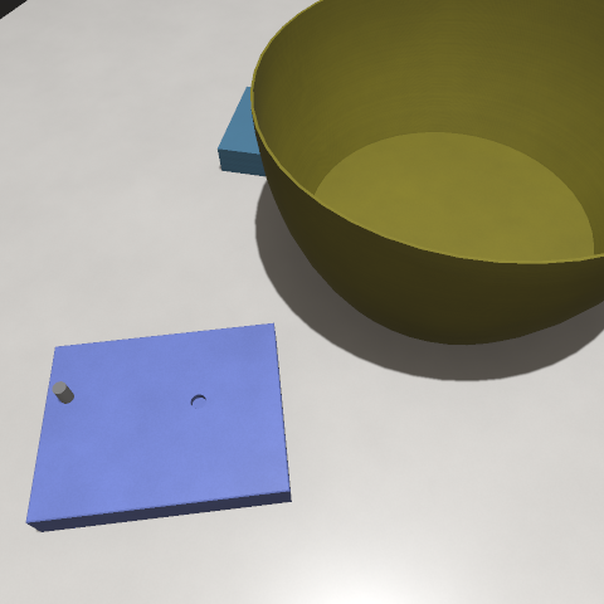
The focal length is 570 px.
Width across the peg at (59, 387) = 0.6 centimeters
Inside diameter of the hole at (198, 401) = 0.7 centimeters
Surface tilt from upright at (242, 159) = 1 degree
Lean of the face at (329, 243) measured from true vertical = 6 degrees
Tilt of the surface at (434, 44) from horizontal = 78 degrees
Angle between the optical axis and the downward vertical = 35 degrees
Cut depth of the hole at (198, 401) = 0.3 centimeters
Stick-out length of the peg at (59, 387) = 1.0 centimeters
